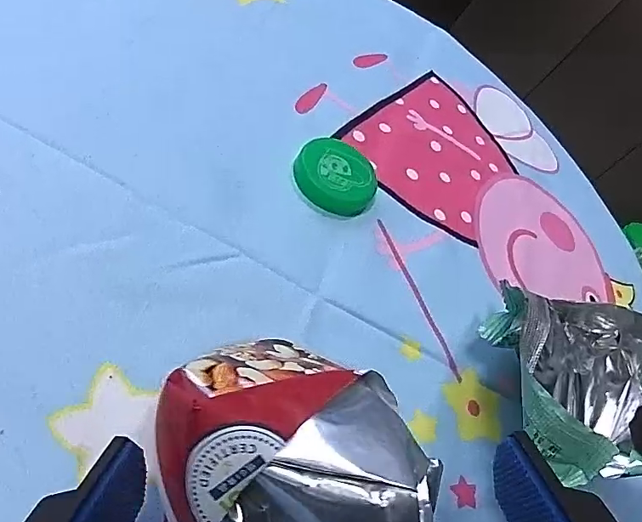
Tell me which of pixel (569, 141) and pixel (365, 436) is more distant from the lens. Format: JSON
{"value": "pixel (569, 141)"}

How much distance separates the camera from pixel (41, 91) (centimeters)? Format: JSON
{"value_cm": 18.6}

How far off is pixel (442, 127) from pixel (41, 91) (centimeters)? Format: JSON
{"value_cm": 21.3}

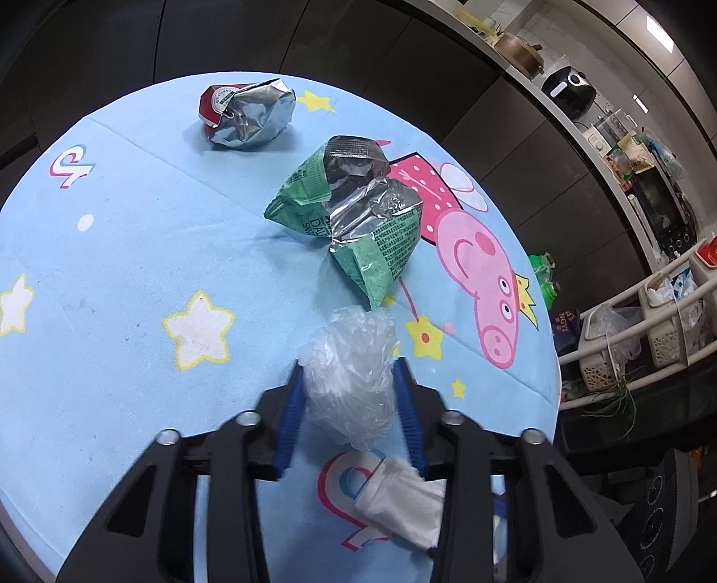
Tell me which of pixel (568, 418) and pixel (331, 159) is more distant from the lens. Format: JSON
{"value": "pixel (568, 418)"}

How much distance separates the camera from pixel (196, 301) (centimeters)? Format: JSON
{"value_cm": 12.6}

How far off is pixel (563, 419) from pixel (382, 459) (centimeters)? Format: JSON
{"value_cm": 107.2}

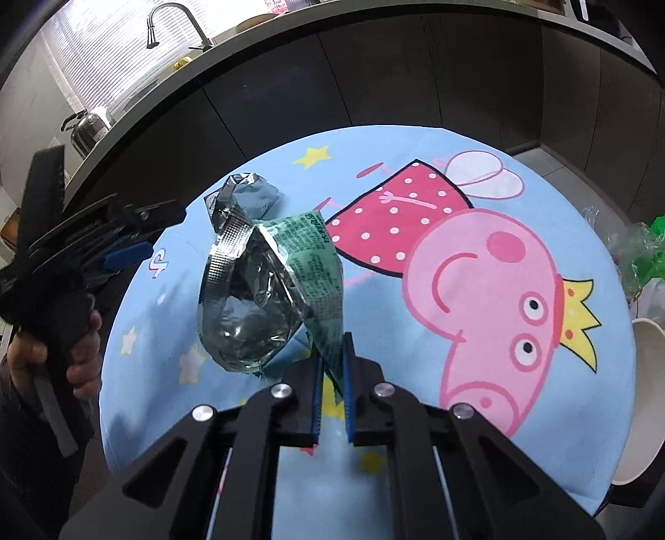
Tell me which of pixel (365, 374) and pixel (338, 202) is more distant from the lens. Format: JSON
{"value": "pixel (338, 202)"}

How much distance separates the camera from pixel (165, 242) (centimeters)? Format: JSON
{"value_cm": 31.7}

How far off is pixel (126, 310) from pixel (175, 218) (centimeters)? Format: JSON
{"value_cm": 22.8}

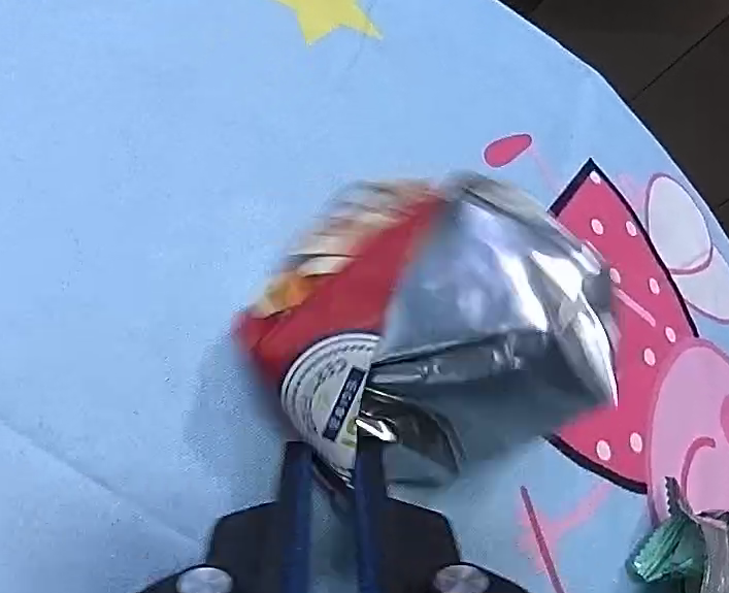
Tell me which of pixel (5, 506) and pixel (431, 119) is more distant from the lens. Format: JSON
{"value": "pixel (431, 119)"}

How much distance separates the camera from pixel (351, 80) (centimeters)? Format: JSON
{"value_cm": 20.0}

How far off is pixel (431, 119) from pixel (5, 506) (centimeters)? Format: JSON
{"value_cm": 17.5}

